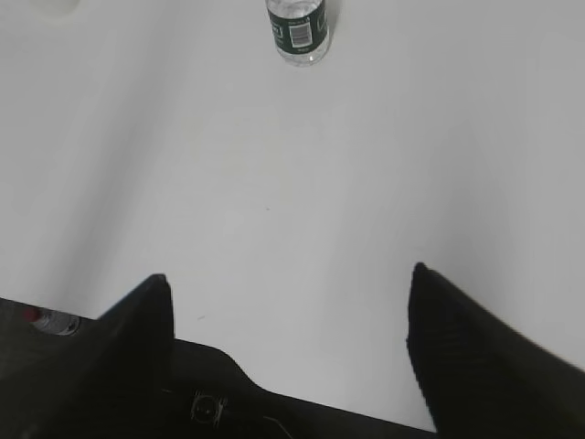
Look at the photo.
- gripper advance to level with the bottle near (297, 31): 35.0 cm
